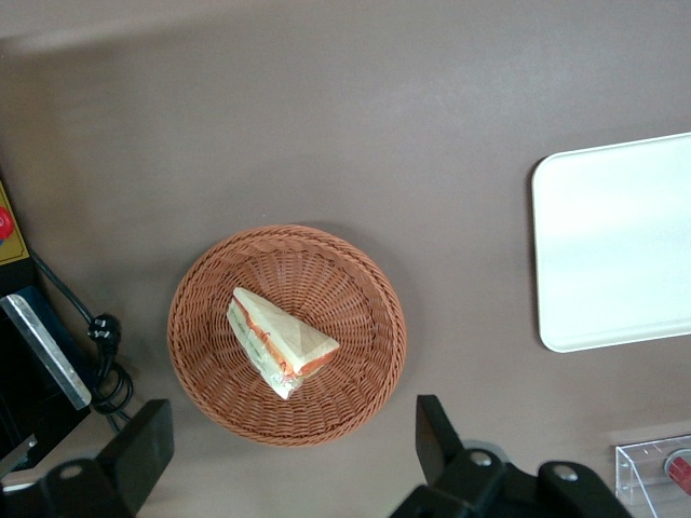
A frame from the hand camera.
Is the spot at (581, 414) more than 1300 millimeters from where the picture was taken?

No

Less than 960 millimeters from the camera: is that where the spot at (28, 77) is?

Yes

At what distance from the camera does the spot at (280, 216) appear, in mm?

Around 529 millimeters

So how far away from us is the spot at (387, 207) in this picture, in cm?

Around 52.7 centimeters

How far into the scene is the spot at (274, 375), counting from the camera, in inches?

Around 17.9 inches

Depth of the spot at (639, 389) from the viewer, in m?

Around 0.590 meters

